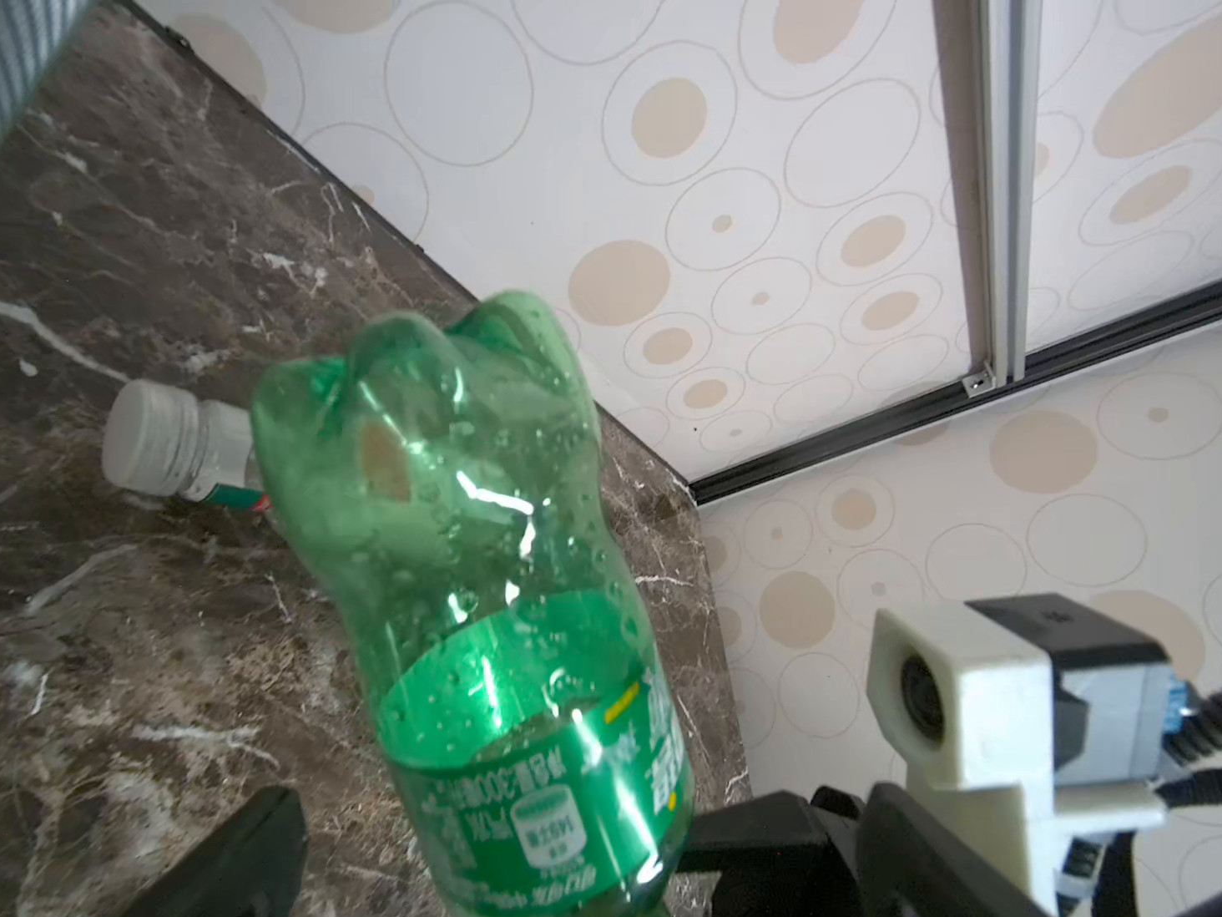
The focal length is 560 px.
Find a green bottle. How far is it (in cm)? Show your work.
Pixel: (507, 586)
Endpoints: (366, 699), (640, 598)
Apparent size = √((640 - 366)² + (699 - 598)²) = 292 px
Physical size ≈ 5.3 cm
Depth = focal length · physical size / apparent size = 560 · 5.3 / 292 = 10.2 cm
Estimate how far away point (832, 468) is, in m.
0.845
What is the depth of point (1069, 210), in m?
0.531
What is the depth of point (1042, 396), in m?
0.720
